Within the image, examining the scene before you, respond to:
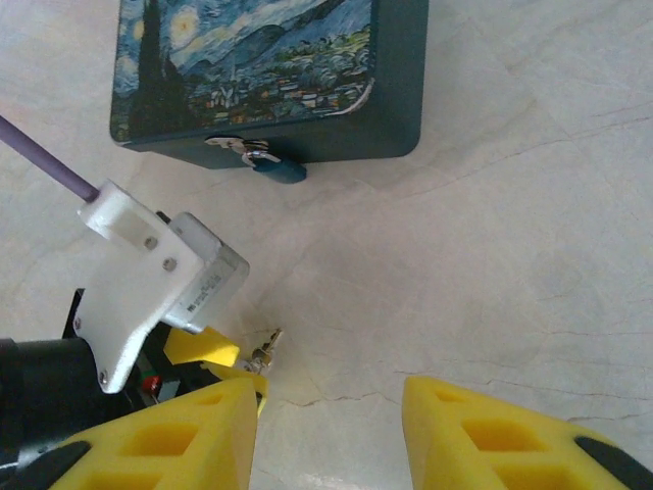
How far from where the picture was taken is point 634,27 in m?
0.18

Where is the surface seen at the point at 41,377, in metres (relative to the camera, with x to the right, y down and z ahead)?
(-0.111, 0.052, 0.158)

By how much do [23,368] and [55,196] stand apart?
1.036ft

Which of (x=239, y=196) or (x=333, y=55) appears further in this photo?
(x=239, y=196)

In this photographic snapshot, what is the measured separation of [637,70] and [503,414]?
18.5 centimetres

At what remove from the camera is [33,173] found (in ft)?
1.43

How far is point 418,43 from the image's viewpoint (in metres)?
0.21

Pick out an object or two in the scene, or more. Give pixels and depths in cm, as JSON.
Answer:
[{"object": "tiny dark blue padlock", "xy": [277, 169], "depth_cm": 24.0}, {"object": "starry-night tin", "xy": [266, 70], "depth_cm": 18.4}]

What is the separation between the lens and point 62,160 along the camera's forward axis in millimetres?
409

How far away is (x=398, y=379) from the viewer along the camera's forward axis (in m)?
0.22

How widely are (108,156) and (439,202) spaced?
0.31 m

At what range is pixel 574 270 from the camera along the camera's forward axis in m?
0.18

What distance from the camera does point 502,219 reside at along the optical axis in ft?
0.66

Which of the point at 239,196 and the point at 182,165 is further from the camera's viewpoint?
the point at 182,165

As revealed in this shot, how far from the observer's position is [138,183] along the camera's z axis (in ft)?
1.13

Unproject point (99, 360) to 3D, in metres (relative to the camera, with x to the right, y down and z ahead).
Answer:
(-0.095, 0.049, 0.170)

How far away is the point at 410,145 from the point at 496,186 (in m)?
0.05
